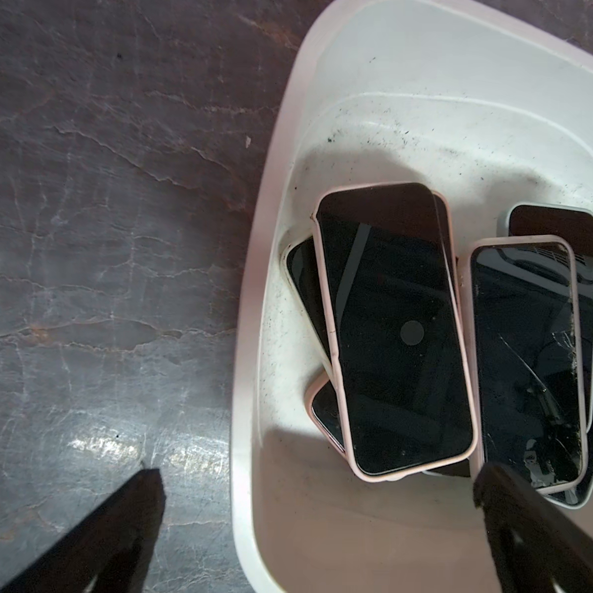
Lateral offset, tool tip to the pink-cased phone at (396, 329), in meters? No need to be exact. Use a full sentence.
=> To be in line with the pink-cased phone at (396, 329), the fingertips should slide 0.04 meters to the right.
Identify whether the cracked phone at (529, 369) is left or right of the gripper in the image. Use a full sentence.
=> Compared with the jaws, the cracked phone at (529, 369) is off to the right.
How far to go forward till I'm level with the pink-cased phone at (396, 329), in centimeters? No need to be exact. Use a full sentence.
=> The approach depth from the fingertips to the pink-cased phone at (396, 329) is about 9 centimeters.
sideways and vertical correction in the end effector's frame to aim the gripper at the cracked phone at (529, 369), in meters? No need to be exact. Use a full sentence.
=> It's 0.13 meters to the right and 0.05 meters down in the gripper's frame.
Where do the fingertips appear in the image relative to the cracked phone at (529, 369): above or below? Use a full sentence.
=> The fingertips appear below the cracked phone at (529, 369) in the image.
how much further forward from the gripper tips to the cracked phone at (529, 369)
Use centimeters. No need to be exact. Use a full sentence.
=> The axial distance from the jaws to the cracked phone at (529, 369) is 10 centimeters.
